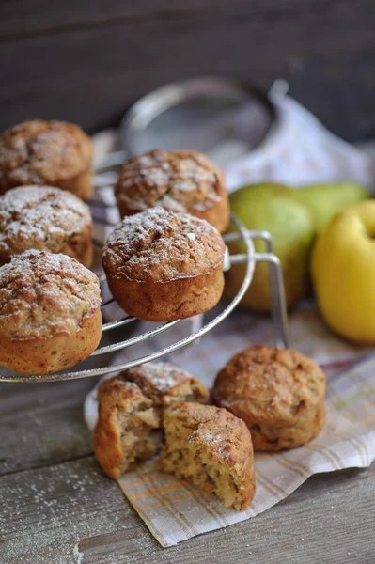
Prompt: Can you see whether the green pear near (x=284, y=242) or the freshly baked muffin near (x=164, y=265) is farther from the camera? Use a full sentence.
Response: Between the green pear near (x=284, y=242) and the freshly baked muffin near (x=164, y=265), the greater distance from the camera belongs to the green pear.

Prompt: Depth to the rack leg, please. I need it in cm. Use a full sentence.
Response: From the lens, the rack leg is about 61.5 centimetres away.

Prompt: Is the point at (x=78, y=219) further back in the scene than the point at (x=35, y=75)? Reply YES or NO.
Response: NO

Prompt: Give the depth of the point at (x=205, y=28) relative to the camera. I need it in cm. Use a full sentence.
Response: The point at (x=205, y=28) appears at a camera distance of 76.5 centimetres.

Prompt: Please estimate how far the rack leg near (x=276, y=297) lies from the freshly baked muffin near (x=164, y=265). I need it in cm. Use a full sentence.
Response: The distance from the rack leg near (x=276, y=297) to the freshly baked muffin near (x=164, y=265) is 11.6 centimetres.

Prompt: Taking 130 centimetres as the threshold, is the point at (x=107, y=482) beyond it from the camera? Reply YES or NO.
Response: NO

